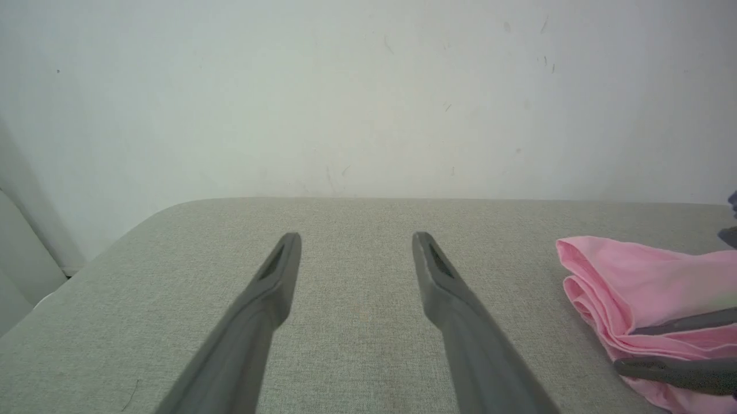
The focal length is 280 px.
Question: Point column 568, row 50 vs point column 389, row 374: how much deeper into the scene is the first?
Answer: Around 28.3 cm, I think.

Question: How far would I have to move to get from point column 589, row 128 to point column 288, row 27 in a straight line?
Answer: Roughly 60.3 cm in a straight line.

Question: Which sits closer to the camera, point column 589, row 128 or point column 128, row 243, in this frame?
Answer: Point column 128, row 243 sits closer.

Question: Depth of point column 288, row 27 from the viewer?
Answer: That's 48.6 cm.

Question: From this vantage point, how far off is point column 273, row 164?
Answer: Maybe 61.6 cm.

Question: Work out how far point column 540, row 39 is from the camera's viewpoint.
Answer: 47.6 cm from the camera.

